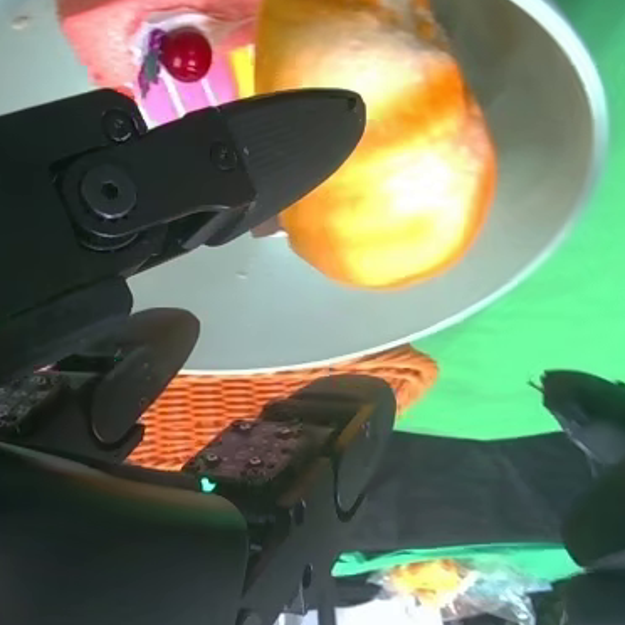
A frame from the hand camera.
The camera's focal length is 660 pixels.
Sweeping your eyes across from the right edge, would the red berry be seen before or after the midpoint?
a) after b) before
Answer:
a) after
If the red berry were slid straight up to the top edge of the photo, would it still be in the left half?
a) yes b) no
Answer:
a) yes
